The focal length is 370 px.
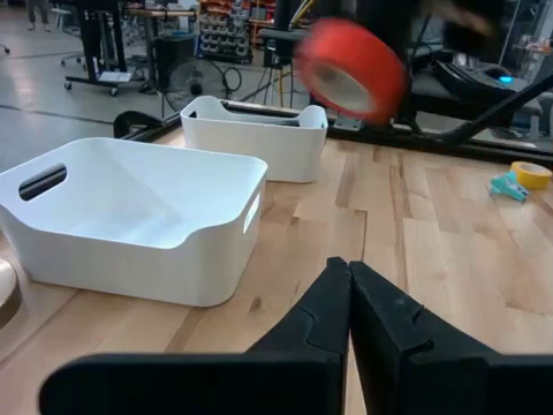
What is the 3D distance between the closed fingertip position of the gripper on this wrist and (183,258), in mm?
190

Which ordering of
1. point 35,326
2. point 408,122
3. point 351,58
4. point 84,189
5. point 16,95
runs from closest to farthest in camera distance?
point 351,58 < point 35,326 < point 84,189 < point 408,122 < point 16,95

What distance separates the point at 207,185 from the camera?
0.387 meters

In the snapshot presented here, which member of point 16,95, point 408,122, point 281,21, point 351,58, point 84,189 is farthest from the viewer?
point 16,95

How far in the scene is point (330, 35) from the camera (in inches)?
8.19

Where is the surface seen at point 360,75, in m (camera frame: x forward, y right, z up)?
(0.200, 0.046, 0.072)

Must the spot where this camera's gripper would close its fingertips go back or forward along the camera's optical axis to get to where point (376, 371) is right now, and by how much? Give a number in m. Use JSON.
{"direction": "back", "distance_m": 0.037}

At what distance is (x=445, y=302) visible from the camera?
313mm

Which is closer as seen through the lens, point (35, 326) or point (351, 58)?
point (351, 58)

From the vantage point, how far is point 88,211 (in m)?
0.387

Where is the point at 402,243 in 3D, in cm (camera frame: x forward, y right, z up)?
(39.4, 13.8, -4.0)

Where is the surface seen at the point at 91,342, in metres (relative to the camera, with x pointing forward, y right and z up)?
(0.266, -0.125, -0.092)

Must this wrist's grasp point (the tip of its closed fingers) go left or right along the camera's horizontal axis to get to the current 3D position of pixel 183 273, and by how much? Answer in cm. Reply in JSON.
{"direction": "left", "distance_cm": 8.9}

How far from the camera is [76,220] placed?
1.230 ft

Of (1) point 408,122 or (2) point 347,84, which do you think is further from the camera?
(1) point 408,122

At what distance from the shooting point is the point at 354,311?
0.082 m

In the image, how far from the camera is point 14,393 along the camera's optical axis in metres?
0.232

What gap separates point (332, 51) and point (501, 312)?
0.860 feet

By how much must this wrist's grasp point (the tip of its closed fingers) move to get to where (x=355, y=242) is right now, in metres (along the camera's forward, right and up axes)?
(0.285, 0.064, -0.017)

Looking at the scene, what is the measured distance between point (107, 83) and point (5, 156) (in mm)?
1389

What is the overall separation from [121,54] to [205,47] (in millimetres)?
740

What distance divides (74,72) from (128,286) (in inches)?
168.36

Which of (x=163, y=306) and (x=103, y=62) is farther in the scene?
(x=103, y=62)

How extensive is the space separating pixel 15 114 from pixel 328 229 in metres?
3.209

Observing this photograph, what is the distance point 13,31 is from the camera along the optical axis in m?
4.331

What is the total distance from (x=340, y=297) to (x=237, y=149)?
1.475ft

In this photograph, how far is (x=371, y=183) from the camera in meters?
0.532
